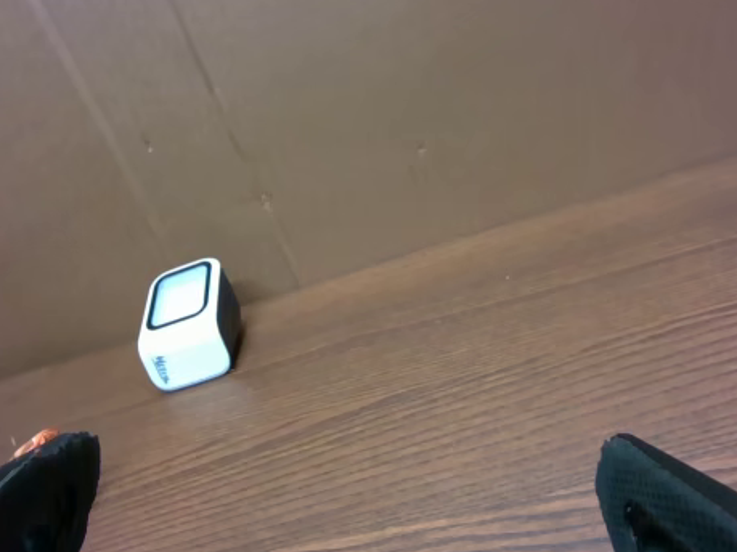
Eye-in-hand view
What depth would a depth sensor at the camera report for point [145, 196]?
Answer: 24.7 inches
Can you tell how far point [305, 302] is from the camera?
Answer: 24.6 inches
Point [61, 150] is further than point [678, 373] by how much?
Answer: 10.2 inches
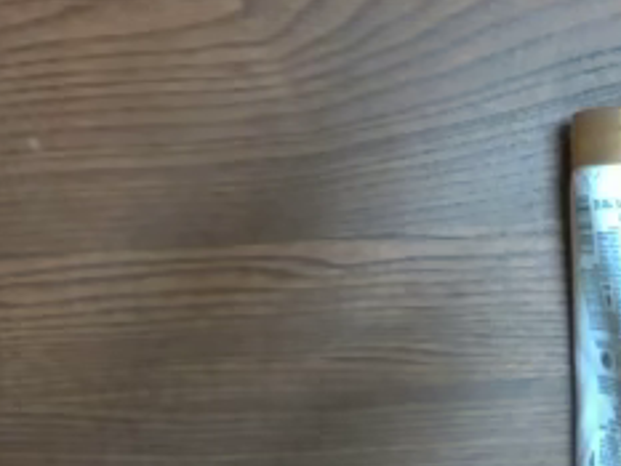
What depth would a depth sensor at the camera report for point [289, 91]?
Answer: 16.5 inches
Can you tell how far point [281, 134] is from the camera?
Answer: 16.5 inches
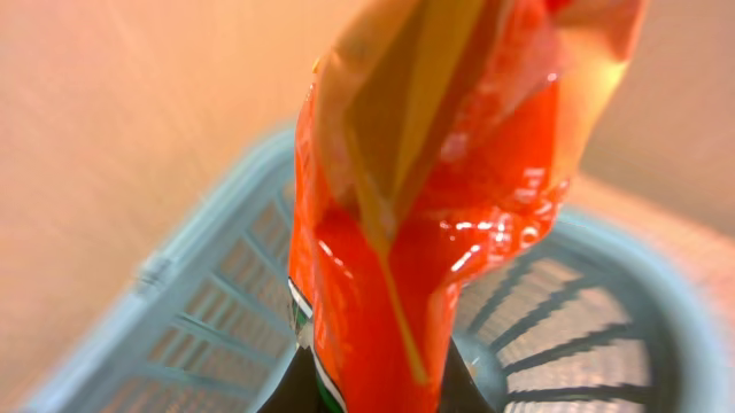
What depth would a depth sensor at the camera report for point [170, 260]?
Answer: 8.2 inches
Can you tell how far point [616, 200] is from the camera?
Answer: 20.1 inches
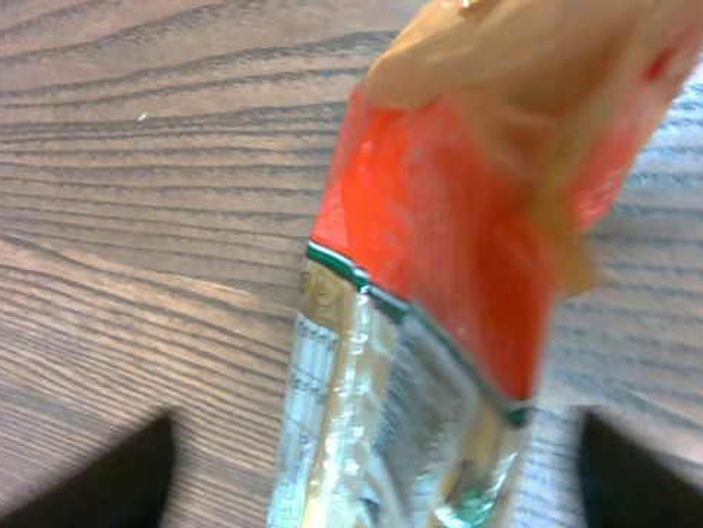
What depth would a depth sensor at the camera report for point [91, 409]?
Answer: 8.2 inches
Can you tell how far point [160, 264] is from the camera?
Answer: 7.0 inches
